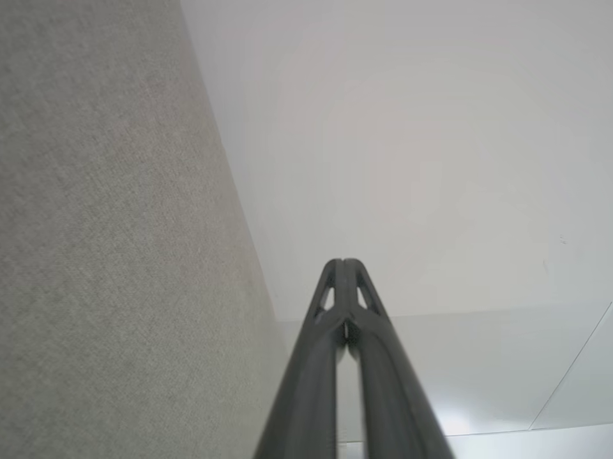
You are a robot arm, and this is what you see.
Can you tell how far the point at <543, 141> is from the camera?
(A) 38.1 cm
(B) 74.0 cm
A

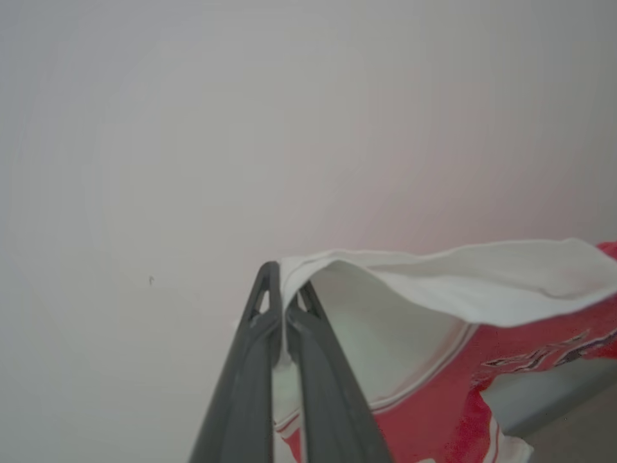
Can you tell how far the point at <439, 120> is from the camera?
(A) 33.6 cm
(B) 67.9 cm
A

